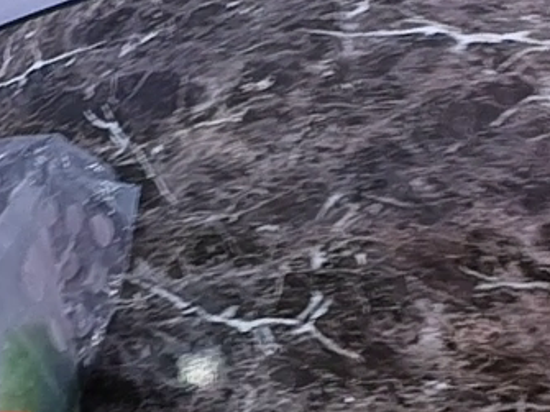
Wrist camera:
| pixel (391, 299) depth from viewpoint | 0.364 m. |
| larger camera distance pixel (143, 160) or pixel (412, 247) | Pixel (143, 160). |
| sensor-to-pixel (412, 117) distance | 0.410 m. |
